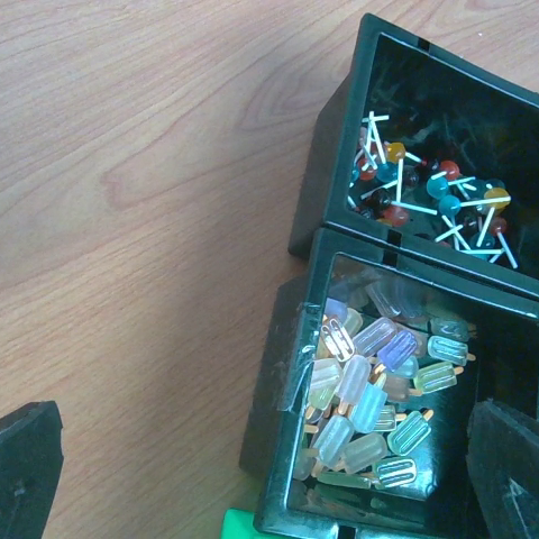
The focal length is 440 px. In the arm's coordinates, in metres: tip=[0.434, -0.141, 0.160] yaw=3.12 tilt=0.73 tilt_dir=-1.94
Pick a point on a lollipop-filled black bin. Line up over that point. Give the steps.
Lollipop-filled black bin: pixel (457, 112)
Going straight down, the gripper lands at: (184, 402)
Gap right in the image ≈ 0.149 m
Gap up in the image ≈ 0.167 m
Image right, in the arm's axes = (cos(yaw), sin(yaw)) = (cos(3.12), sin(3.12)) = (-1.000, 0.022)
Image up, in the arm's axes = (-sin(yaw), cos(yaw)) = (-0.022, -1.000)
Move = gap right * image right + gap up * image up = 0.149 * (-1.000, 0.022) + 0.167 * (-0.022, -1.000) = (-0.153, -0.164) m
Target = tip + move = (0.434, -0.141) + (-0.153, -0.164) = (0.281, -0.305) m
Distance to move = sqrt((-0.153)^2 + (-0.164)^2) = 0.224 m
Already lined up (within 0.02 m)? 0.224 >= 0.02, so no
